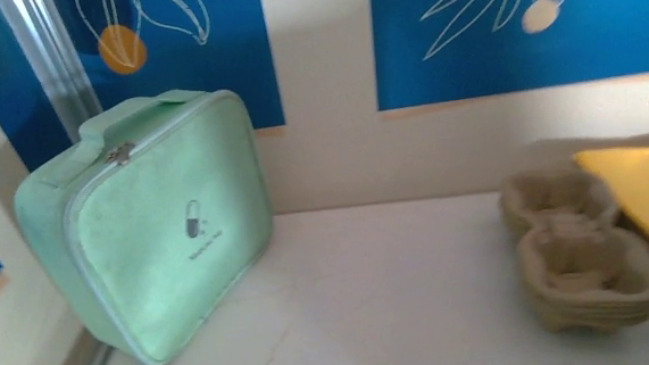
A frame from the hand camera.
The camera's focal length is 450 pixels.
narrower than 6 inches, the mint zip case? Format: JSON
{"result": false}

What's the range from the camera to the mint zip case? Use inches. Roughly is fine. Format: JSON
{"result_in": 17}

What is the depth value of the pulp cup carrier? Use inches. Roughly is fine. Format: JSON
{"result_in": 17}

